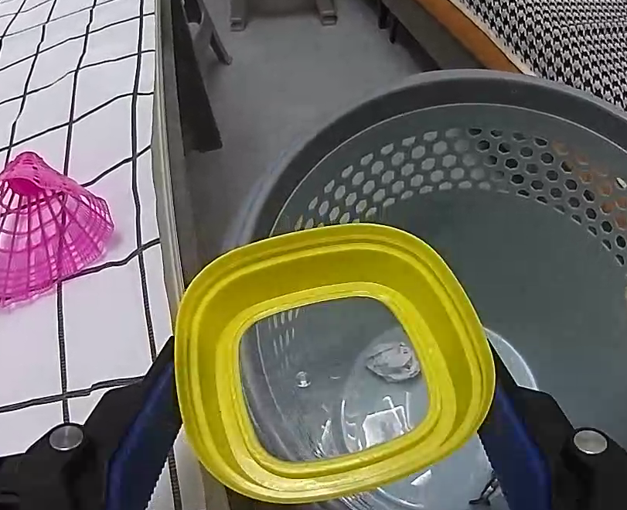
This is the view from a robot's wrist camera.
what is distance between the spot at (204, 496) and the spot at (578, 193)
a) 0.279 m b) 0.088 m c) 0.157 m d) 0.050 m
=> a) 0.279 m
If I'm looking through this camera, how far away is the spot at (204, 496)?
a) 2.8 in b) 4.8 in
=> b) 4.8 in
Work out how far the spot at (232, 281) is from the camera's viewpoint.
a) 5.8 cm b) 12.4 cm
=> b) 12.4 cm
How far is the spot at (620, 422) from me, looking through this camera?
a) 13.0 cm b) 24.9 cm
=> b) 24.9 cm
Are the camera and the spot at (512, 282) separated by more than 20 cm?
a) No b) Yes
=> b) Yes
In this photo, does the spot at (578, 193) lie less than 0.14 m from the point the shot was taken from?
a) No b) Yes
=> a) No
